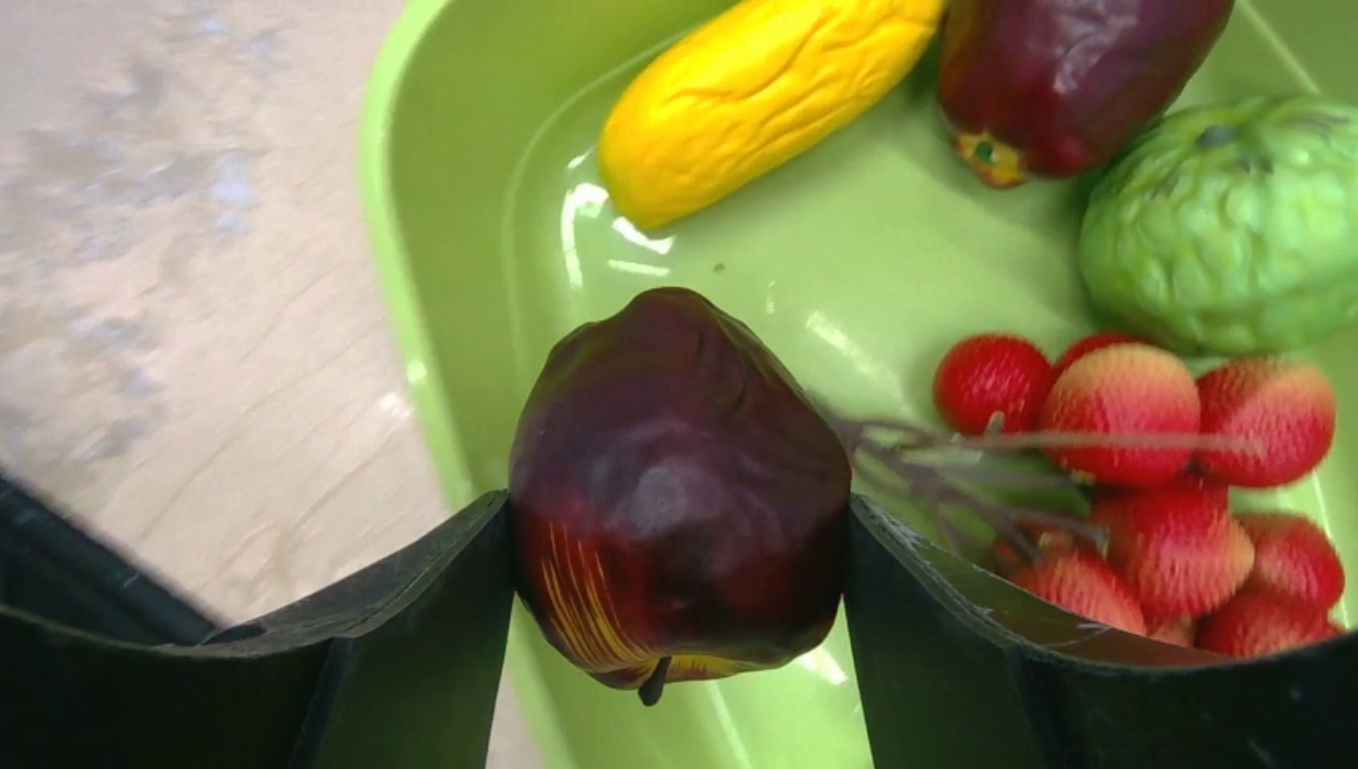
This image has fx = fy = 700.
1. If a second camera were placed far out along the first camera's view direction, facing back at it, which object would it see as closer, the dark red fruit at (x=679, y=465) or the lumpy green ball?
the lumpy green ball
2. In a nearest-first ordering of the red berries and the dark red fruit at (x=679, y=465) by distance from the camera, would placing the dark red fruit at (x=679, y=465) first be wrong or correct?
correct
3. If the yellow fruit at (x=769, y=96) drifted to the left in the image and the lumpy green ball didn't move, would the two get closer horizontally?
no
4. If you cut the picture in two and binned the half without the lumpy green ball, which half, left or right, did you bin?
left
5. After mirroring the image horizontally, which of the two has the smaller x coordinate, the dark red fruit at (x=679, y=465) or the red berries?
the red berries
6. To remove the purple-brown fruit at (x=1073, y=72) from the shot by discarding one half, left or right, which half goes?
right
